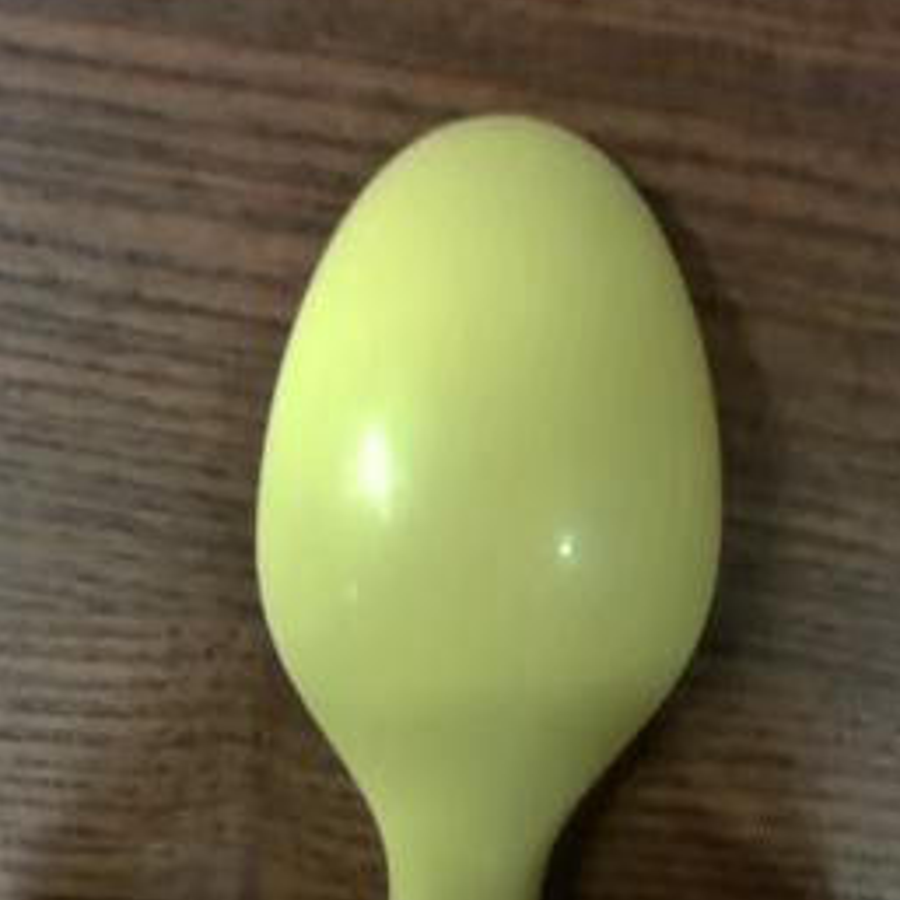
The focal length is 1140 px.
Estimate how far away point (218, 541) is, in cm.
9.2
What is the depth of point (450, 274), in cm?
7.9
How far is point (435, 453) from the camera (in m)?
0.079
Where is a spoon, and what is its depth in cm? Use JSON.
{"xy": [488, 485], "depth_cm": 7.9}
